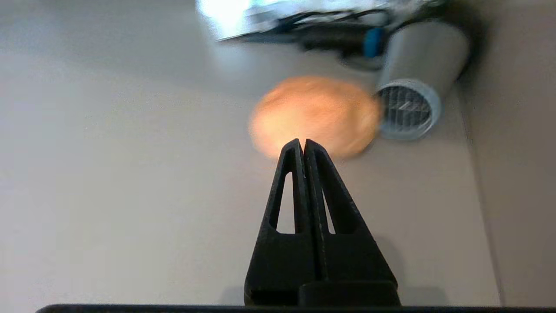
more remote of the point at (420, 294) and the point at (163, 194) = the point at (163, 194)
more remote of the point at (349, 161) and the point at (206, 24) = the point at (206, 24)
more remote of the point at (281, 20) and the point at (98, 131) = the point at (281, 20)
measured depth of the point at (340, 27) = 0.334 meters
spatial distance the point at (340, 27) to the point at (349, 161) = 0.194 meters
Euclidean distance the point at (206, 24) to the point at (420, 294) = 0.408 meters
